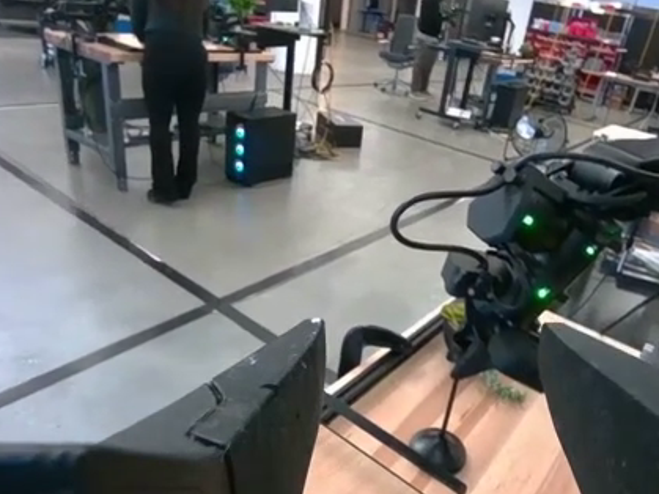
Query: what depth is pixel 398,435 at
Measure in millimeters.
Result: 629 millimeters from the camera.
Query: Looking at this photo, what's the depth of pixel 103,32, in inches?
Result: The camera is 126.5 inches from pixel 103,32.
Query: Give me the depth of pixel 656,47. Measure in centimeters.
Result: 414.5 centimeters from the camera.
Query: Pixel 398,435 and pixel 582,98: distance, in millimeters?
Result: Best guess: 4962 millimeters.
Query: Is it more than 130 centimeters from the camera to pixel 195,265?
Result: Yep
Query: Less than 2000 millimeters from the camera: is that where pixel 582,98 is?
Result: Nope
